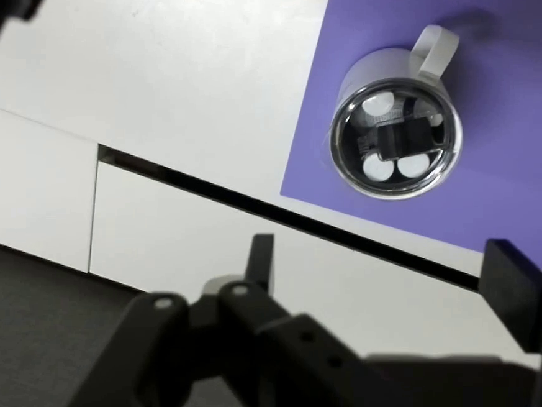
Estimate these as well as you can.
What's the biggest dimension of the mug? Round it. 11 cm
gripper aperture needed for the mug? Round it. 8 cm
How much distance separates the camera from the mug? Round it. 30 cm
